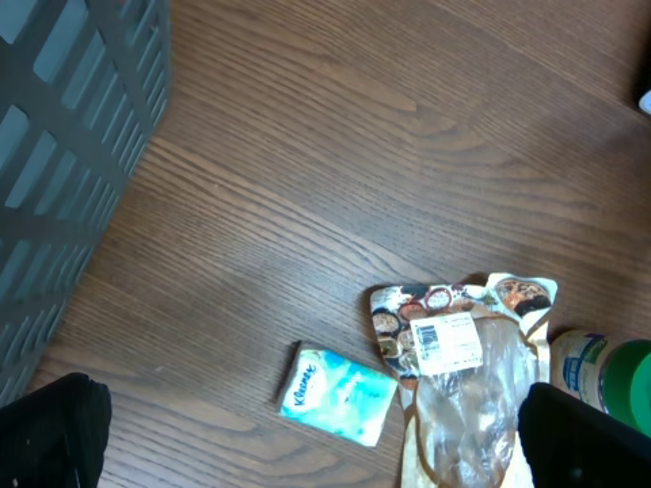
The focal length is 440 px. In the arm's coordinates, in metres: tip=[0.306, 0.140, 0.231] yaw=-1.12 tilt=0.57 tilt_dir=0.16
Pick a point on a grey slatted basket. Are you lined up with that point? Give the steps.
Grey slatted basket: at (23, 82)
Where the gripper would land: (250, 315)
Gap right in the picture ≈ -0.076 m
Gap up in the picture ≈ 0.082 m
Picture right, in the arm's axes = (cos(yaw), sin(yaw)) = (cos(-1.12), sin(-1.12)) = (0.436, -0.900)
Picture up, in the arm's axes = (-sin(yaw), cos(yaw)) = (0.900, 0.436)
Move = gap right * picture right + gap up * picture up = -0.076 * (0.436, -0.900) + 0.082 * (0.900, 0.436) = (0.041, 0.104) m
Target = tip + move = (0.306, 0.140) + (0.041, 0.104) = (0.347, 0.244) m
Distance to move = sqrt(0.041^2 + 0.104^2) = 0.112 m
Lined up (within 0.02 m)? 0.112 >= 0.02, so no
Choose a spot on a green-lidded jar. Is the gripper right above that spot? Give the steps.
Green-lidded jar: at (640, 378)
Where the gripper would land: (250, 315)
Gap right in the picture ≈ 0.253 m
Gap up in the picture ≈ -0.036 m
Picture right, in the arm's axes = (cos(yaw), sin(yaw)) = (cos(-1.12), sin(-1.12)) = (0.436, -0.900)
Picture up, in the arm's axes = (-sin(yaw), cos(yaw)) = (0.900, 0.436)
Move = gap right * picture right + gap up * picture up = 0.253 * (0.436, -0.900) + (-0.036) * (0.900, 0.436) = (0.078, -0.243) m
Target = tip + move = (0.306, 0.140) + (0.078, -0.243) = (0.384, -0.103) m
Distance to move = sqrt(0.078^2 + (-0.243)^2) = 0.255 m
Lined up (within 0.02 m)? 0.255 >= 0.02, so no
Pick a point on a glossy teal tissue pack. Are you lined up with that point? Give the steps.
Glossy teal tissue pack: at (337, 393)
Where the gripper would land: (250, 315)
Gap right in the picture ≈ 0.060 m
Gap up in the picture ≈ -0.052 m
Picture right, in the arm's axes = (cos(yaw), sin(yaw)) = (cos(-1.12), sin(-1.12)) = (0.436, -0.900)
Picture up, in the arm's axes = (-sin(yaw), cos(yaw)) = (0.900, 0.436)
Move = gap right * picture right + gap up * picture up = 0.060 * (0.436, -0.900) + (-0.052) * (0.900, 0.436) = (-0.021, -0.077) m
Target = tip + move = (0.306, 0.140) + (-0.021, -0.077) = (0.285, 0.063) m
Distance to move = sqrt((-0.021)^2 + (-0.077)^2) = 0.080 m
Lined up (within 0.02 m)? 0.080 >= 0.02, so no
